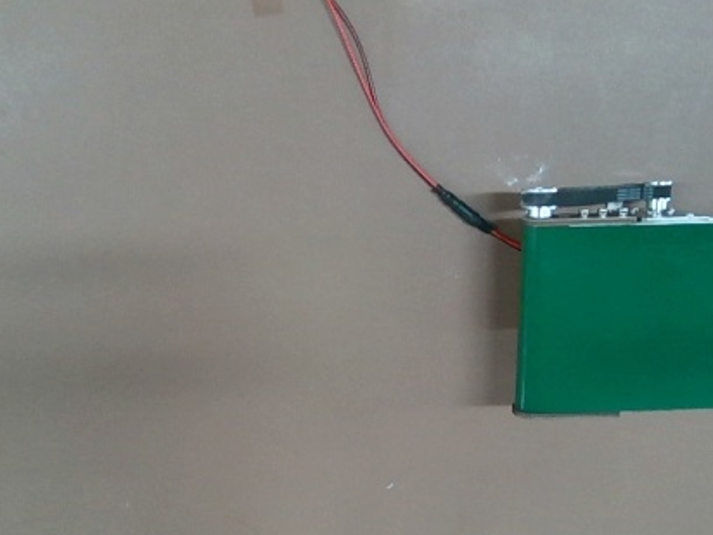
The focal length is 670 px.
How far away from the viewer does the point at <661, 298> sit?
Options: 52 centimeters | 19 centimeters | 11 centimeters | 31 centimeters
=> 52 centimeters
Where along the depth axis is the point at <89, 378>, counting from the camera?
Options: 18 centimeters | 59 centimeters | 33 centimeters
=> 59 centimeters
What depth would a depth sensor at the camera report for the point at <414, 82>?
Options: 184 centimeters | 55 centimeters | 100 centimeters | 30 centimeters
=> 55 centimeters
